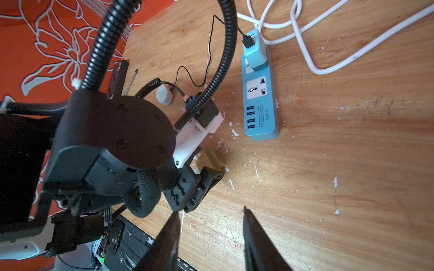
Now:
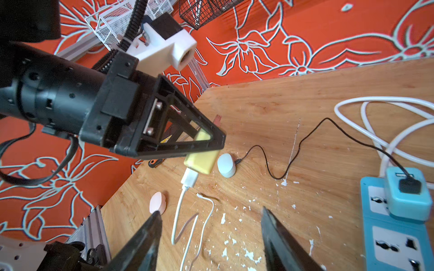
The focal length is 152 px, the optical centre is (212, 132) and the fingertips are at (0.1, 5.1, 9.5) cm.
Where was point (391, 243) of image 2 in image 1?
[254, 86]
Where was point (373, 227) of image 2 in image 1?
[246, 83]
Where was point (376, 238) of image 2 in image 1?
[248, 88]
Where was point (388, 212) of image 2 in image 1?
[253, 69]
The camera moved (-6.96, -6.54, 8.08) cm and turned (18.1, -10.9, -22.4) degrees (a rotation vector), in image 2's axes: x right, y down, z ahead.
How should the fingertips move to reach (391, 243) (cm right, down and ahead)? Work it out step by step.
Match in image 1: (254, 86)
Lens distortion: small
Without the rotation = (254, 86) rotated by (-18.1, 10.9, 22.4) degrees = (291, 159)
Parallax in x = 291 - 391 = -100 px
Pixels from centre = 291 - 212 = 79 px
Depth = (focal length * move right - pixels from centre * move ahead) / parallax = (152 * (-6.96) - 79 * 8.08) / (-100) = (-1057.92 - 638.32) / (-100) = -1696.24 / (-100) = 17.0 cm
Right of the camera ~ 20.0 cm
Down from the camera ~ 11.6 cm
Offset = (right, down, depth) - fingertips = (20.0, 11.6, 17.0) - (0.1, 5.1, 9.5) = (19.9, 6.5, 7.5) cm
Would the fingertips close on that exact spot? no
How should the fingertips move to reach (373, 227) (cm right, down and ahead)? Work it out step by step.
Match in image 1: (246, 83)
Lens distortion: small
Without the rotation = (246, 83) rotated by (-18.1, 10.9, 22.4) degrees = (283, 153)
Parallax in x = 283 - 373 = -90 px
Pixels from centre = 283 - 212 = 71 px
Depth = (focal length * move right - pixels from centre * move ahead) / parallax = (152 * (-6.96) - 71 * 8.08) / (-90) = (-1057.92 - 573.68) / (-90) = -1631.6 / (-90) = 18.1 cm
Right of the camera ~ 19.2 cm
Down from the camera ~ 10.6 cm
Offset = (right, down, depth) - fingertips = (19.2, 10.6, 18.1) - (0.1, 5.1, 9.5) = (19.1, 5.5, 8.6) cm
Would the fingertips close on that exact spot? no
